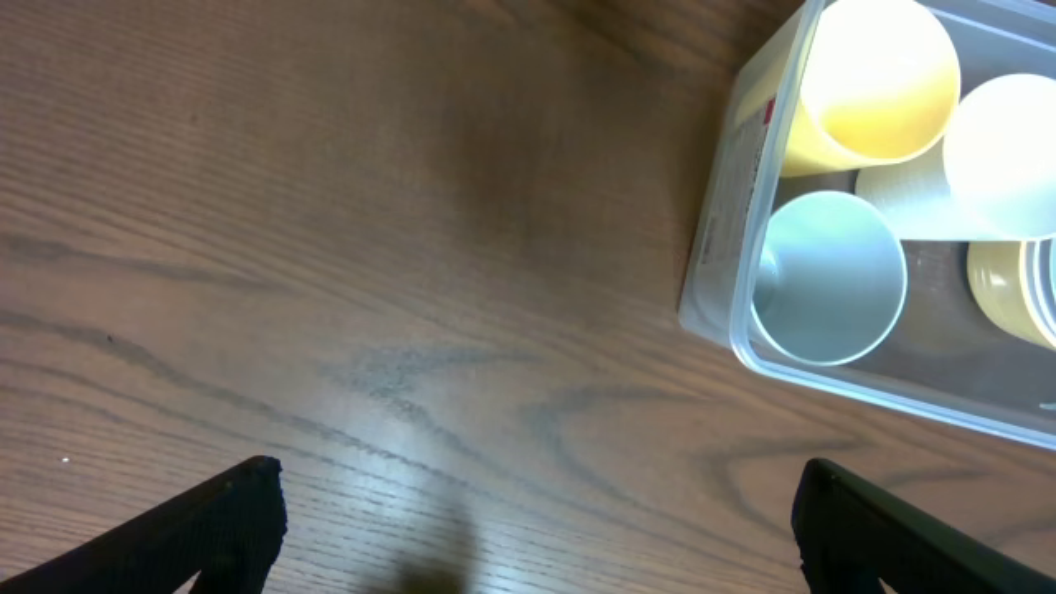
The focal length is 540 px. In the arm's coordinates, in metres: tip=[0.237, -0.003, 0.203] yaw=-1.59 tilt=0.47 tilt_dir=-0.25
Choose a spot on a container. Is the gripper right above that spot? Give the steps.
Container: at (951, 372)
Going straight down, the gripper lands at: (486, 355)
Gap right in the picture ~ 0.291 m
Gap up in the picture ~ -0.011 m
Picture right, in the arm's axes = (cos(yaw), sin(yaw)) = (cos(-1.59), sin(-1.59)) = (-0.019, -1.000)
Picture up, in the arm's axes = (-sin(yaw), cos(yaw)) = (1.000, -0.019)
Move = gap right * picture right + gap up * picture up = 0.291 * (-0.019, -1.000) + (-0.011) * (1.000, -0.019) = (-0.017, -0.291) m
Target = tip + move = (0.237, -0.003) + (-0.017, -0.291) = (0.220, -0.294) m
Length of the move = sqrt((-0.017)**2 + (-0.291)**2) = 0.291 m
Lined up (within 0.02 m)? 0.291 >= 0.02, so no
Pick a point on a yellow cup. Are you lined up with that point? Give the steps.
Yellow cup: at (881, 76)
Going straight down, the gripper lands at: (486, 355)
Gap right in the picture ~ 0.185 m
Gap up in the picture ~ 0.141 m
Picture right, in the arm's axes = (cos(yaw), sin(yaw)) = (cos(-1.59), sin(-1.59)) = (-0.019, -1.000)
Picture up, in the arm's axes = (-sin(yaw), cos(yaw)) = (1.000, -0.019)
Move = gap right * picture right + gap up * picture up = 0.185 * (-0.019, -1.000) + 0.141 * (1.000, -0.019) = (0.137, -0.188) m
Target = tip + move = (0.237, -0.003) + (0.137, -0.188) = (0.374, -0.191) m
Length of the move = sqrt(0.137**2 + (-0.188)**2) = 0.233 m
Lined up (within 0.02 m)? 0.233 >= 0.02, so no
